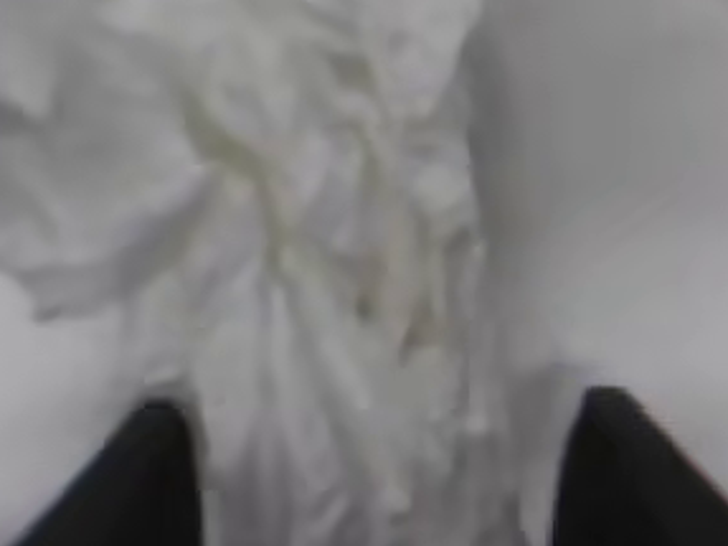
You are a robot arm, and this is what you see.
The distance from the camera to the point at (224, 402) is 11.0 centimeters.
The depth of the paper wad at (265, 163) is 10.5 centimeters.
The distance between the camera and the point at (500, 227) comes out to 11.5 centimeters.
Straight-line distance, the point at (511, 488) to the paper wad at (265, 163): 3.9 centimeters.
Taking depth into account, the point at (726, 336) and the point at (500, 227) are 2.4 centimeters apart.
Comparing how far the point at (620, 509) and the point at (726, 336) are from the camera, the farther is the point at (726, 336).
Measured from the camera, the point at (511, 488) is 11.7 centimeters away.
